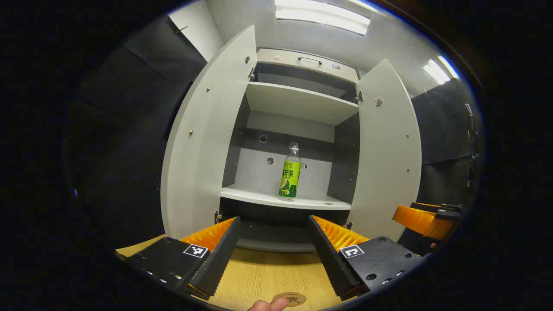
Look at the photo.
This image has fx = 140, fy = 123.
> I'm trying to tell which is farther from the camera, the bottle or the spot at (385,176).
bottle
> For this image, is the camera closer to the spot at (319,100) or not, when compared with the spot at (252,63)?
no
